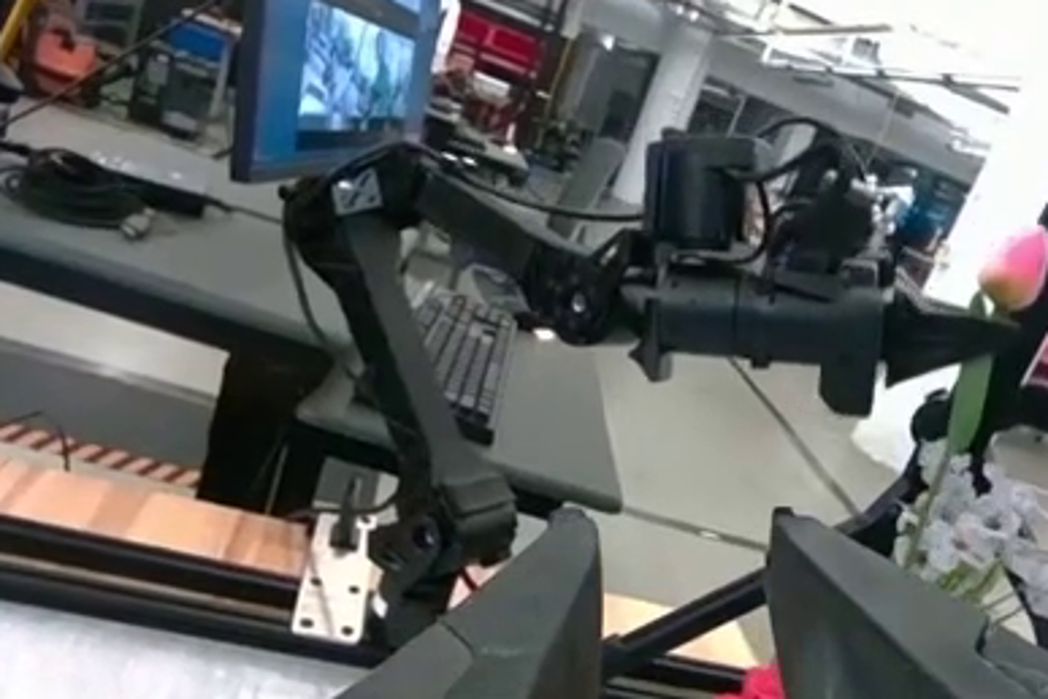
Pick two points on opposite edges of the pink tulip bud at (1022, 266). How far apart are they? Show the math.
Actual size ≈ 4.2 cm
Edge pixels: (991, 302), (1047, 239)
Apparent size = √((1047 − 991)² + (302 − 239)²) = 84 px
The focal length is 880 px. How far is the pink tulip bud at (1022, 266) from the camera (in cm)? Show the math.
Distance from the camera = focal length × actual size ÷ apparent size = 880 × 4.2 ÷ 84 = 44.0 cm
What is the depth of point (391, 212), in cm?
63.1
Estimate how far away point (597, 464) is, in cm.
102.5
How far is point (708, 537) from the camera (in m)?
3.110
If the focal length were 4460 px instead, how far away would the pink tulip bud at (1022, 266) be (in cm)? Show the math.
Distance from the camera = focal length × actual size ÷ apparent size = 4460 × 4.2 ÷ 84 = 223.0 cm
